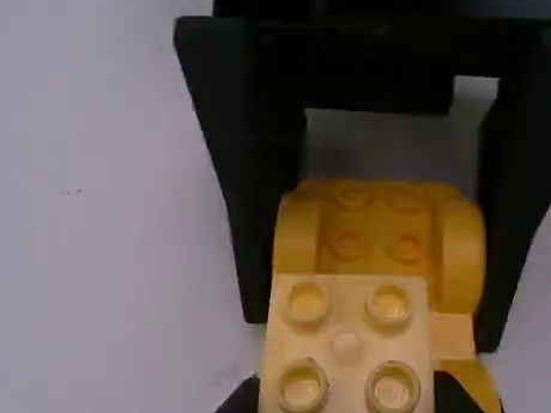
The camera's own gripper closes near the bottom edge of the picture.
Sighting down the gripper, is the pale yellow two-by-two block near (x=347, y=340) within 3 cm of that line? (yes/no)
yes
